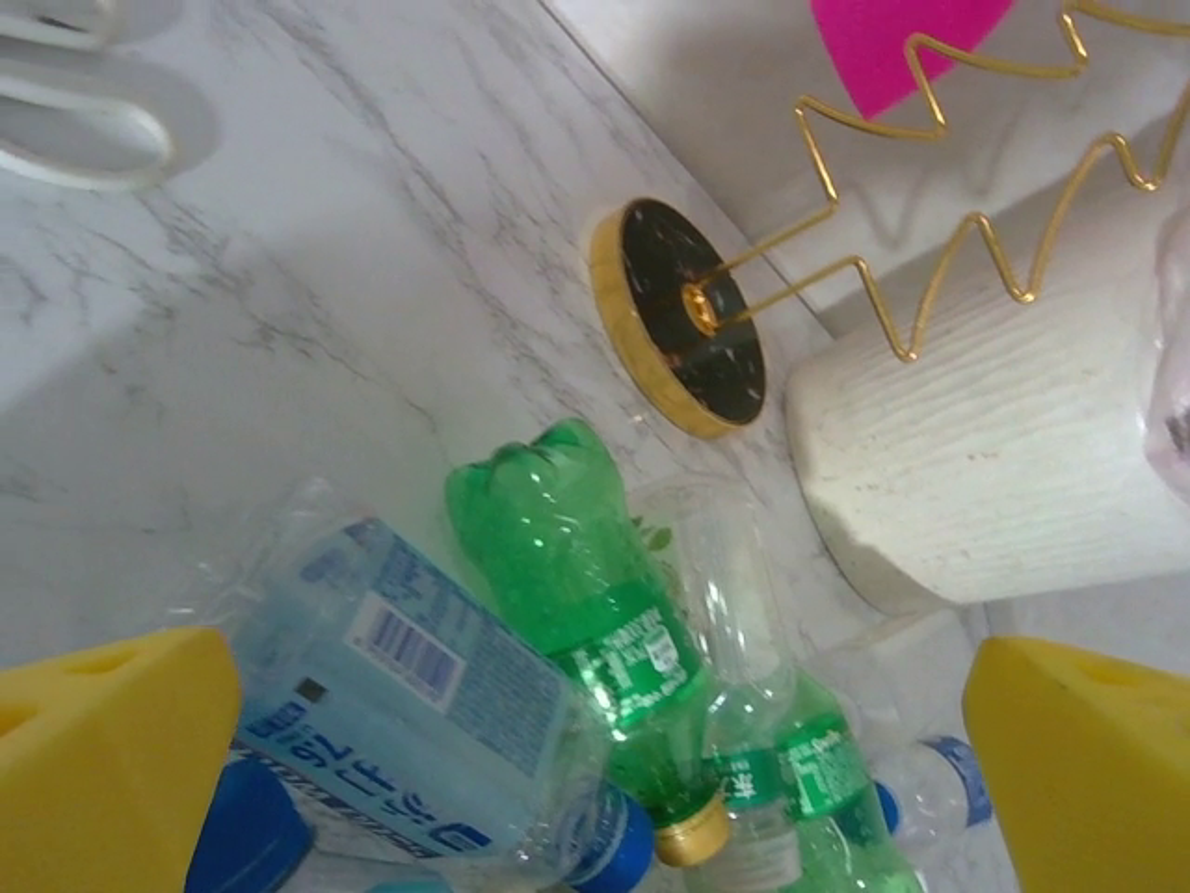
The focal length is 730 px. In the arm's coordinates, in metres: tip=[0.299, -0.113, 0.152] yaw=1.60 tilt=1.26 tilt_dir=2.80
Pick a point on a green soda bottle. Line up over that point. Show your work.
Green soda bottle: at (586, 614)
Going straight down, the gripper lands at: (163, 768)
Error right in the image ≈ 0.099 m
Error up in the image ≈ 0.055 m
Image right, in the arm's axes = (cos(yaw), sin(yaw)) = (cos(1.60), sin(1.60)) = (-0.029, 1.000)
Image up, in the arm's axes = (-sin(yaw), cos(yaw)) = (-1.000, -0.029)
Move = error right × image right + error up × image up = 0.099 × (-0.029, 1.000) + 0.055 × (-1.000, -0.029) = (-0.058, 0.097) m
Goal = tip + move = (0.299, -0.113) + (-0.058, 0.097) = (0.241, -0.016) m
Distance to move = √((-0.058)² + 0.097²) = 0.113 m
Lined up before moving (within 0.02 m)? 0.113 ≥ 0.02, so no
